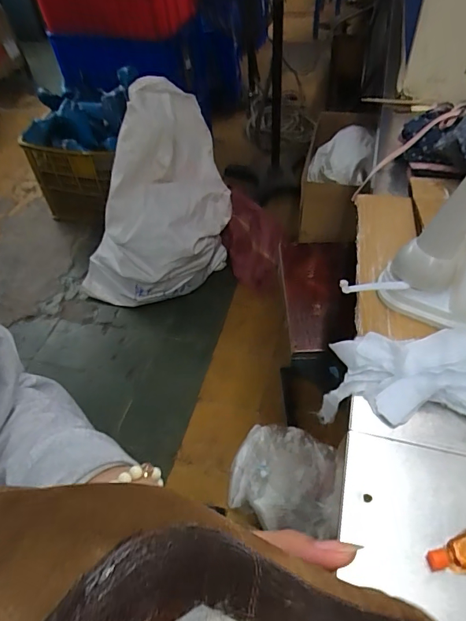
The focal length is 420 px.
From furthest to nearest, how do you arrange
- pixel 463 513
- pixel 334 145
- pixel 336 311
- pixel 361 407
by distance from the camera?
pixel 334 145, pixel 336 311, pixel 361 407, pixel 463 513

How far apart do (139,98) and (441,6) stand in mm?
854

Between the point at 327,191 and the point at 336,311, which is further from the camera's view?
the point at 327,191

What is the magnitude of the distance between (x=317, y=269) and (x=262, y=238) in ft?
3.857

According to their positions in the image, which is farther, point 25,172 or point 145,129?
point 25,172

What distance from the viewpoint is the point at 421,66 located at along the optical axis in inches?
34.18

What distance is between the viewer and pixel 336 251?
91.6cm

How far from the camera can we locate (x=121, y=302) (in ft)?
5.226

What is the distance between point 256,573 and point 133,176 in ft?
4.604

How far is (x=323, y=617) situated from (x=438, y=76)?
1.017m

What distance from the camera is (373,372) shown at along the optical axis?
17.94 inches

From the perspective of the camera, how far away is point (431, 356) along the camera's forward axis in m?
0.443

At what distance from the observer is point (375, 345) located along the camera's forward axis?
1.524 ft

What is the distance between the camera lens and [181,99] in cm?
135.1

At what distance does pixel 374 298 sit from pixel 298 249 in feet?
1.393

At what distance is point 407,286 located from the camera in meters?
0.483

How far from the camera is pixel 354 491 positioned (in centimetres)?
39.3

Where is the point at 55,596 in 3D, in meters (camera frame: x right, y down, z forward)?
(-0.034, 0.055, 0.081)

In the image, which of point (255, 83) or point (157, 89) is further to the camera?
point (255, 83)

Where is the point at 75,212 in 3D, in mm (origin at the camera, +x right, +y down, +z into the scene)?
(-689, -429, 1833)

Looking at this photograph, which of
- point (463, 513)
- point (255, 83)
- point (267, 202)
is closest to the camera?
point (463, 513)

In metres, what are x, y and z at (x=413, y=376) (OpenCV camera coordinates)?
(0.189, 0.069, 0.439)

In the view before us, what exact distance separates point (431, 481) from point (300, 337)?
40.4 cm
